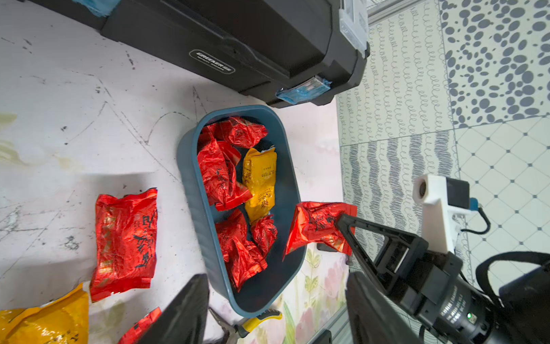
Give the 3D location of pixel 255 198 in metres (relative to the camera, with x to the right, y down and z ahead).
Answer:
(-0.029, 0.036, 0.348)

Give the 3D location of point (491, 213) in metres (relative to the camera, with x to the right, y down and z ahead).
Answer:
(0.475, 0.084, 0.498)

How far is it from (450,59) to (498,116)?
6.43 inches

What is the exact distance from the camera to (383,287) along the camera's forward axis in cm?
23.5

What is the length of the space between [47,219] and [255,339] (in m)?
0.318

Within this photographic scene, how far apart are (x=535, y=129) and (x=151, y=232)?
2.289ft

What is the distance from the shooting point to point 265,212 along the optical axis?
377 mm

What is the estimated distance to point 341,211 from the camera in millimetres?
275

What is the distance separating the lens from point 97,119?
235mm

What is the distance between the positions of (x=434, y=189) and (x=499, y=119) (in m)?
0.404

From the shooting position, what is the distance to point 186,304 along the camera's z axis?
79mm

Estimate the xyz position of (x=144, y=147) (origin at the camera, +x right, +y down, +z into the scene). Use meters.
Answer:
(-0.152, -0.028, 0.267)

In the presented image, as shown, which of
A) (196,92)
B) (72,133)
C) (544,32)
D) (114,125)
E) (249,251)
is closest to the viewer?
(72,133)

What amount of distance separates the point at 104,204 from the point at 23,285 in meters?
0.080

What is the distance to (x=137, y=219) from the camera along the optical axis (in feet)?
0.772

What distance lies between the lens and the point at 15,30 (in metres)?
0.192

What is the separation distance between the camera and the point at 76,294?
0.201m

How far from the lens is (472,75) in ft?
1.665

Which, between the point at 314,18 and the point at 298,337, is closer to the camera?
the point at 314,18

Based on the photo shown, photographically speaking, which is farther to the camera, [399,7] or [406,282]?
[399,7]

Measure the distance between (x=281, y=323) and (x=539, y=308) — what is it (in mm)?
345

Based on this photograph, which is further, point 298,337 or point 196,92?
point 298,337

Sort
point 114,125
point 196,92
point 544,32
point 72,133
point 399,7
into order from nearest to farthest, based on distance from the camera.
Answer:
point 72,133
point 114,125
point 196,92
point 544,32
point 399,7
